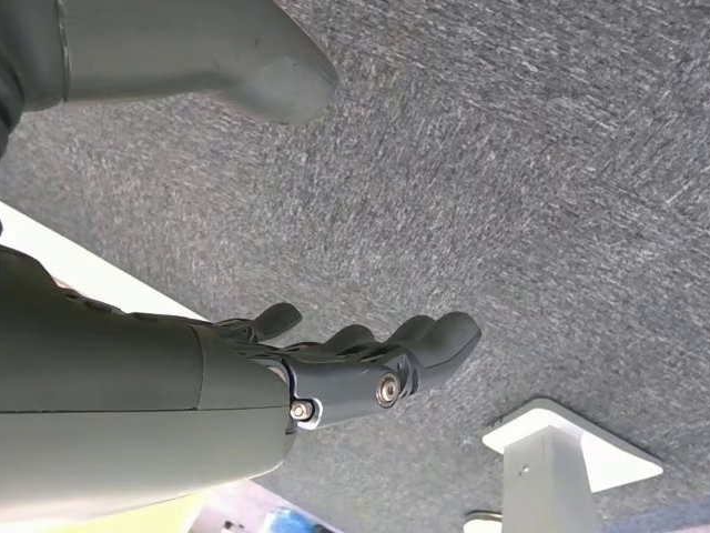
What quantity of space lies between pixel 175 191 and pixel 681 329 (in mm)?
1077

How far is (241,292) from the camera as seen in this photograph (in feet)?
4.322

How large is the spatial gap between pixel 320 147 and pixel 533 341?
0.601m

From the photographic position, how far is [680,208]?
2.327 ft

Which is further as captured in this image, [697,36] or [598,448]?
[598,448]

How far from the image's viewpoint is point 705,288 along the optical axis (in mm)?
789

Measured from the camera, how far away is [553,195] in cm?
76.9

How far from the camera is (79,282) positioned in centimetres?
152.6

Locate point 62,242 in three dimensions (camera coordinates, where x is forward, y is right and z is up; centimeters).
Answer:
(152.0, -95.1, 7.8)

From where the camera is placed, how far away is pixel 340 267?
108.5cm

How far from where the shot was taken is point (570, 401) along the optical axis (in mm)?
1123

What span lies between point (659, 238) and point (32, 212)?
1.629 metres

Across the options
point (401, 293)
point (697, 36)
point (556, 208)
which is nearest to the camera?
point (697, 36)

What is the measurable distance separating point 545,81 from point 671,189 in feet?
0.807

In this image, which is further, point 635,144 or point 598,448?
point 598,448

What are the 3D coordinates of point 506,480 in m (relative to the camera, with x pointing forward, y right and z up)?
(1.210, 0.384, -0.542)

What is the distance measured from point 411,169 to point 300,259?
396mm

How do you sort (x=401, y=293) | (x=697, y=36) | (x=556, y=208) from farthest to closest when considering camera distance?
(x=401, y=293) → (x=556, y=208) → (x=697, y=36)

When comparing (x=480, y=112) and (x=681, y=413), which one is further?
(x=681, y=413)

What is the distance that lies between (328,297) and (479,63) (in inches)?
26.33

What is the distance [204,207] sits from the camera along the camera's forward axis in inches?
43.89

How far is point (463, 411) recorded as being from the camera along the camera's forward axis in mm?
1325

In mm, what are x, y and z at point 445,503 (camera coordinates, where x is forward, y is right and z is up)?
(1862, 353, -929)
